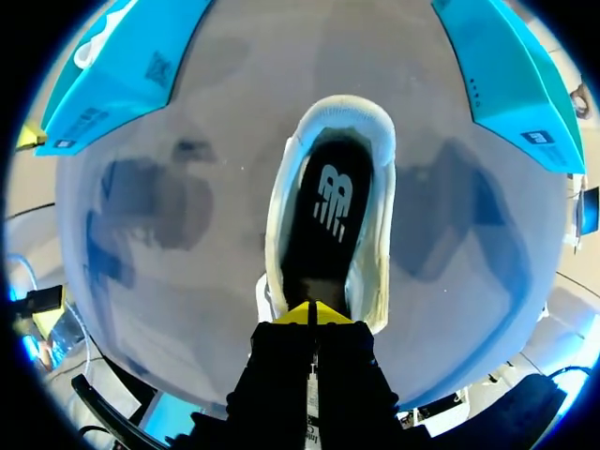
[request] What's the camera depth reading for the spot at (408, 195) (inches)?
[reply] Depth: 7.7 inches.
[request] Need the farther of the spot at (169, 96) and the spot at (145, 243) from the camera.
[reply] The spot at (145, 243) is farther.
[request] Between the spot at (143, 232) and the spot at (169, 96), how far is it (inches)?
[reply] About 7.2 inches, straight-line.
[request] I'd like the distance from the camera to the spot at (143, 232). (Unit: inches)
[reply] About 7.7 inches.
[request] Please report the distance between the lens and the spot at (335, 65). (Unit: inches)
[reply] That's 6.4 inches.
